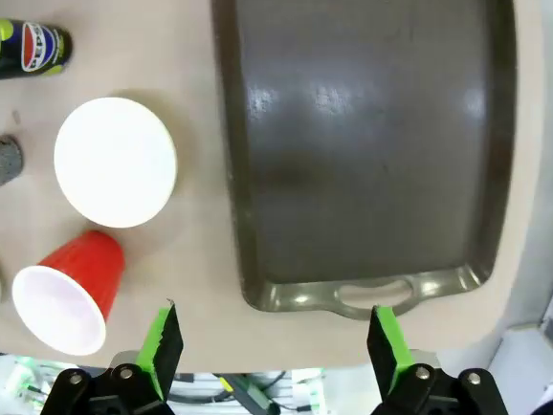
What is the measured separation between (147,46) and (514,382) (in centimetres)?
213.5

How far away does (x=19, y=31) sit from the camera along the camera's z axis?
0.18 metres

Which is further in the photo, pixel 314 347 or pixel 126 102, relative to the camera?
pixel 314 347

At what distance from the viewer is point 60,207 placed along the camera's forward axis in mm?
328

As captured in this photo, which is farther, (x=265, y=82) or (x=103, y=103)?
(x=265, y=82)

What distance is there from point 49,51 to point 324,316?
394 mm

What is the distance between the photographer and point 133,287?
367mm

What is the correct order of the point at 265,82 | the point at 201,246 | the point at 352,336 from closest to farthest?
the point at 265,82 → the point at 201,246 → the point at 352,336

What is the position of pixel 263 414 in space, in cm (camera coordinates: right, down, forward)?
(-2.4, 40.8, 60.2)

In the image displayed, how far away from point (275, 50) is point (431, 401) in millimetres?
280

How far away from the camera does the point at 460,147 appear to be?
0.32 m

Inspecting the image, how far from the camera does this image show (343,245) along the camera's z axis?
1.155 feet

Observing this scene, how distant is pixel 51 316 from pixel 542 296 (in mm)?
2166

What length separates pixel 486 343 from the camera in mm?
1623

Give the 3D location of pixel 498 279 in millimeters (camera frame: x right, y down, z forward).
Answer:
(291, 92, 384)

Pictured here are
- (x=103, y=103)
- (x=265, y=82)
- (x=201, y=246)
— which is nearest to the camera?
(x=103, y=103)

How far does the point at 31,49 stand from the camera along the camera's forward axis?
0.663 feet

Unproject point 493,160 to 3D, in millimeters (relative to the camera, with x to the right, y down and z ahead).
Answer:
(231, -52, 319)

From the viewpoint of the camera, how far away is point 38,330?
261mm

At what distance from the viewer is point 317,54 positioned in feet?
0.93

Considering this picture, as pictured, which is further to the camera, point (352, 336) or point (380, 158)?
point (352, 336)

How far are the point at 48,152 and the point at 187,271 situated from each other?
0.20 metres

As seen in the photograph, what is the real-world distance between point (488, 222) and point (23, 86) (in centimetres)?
52.1
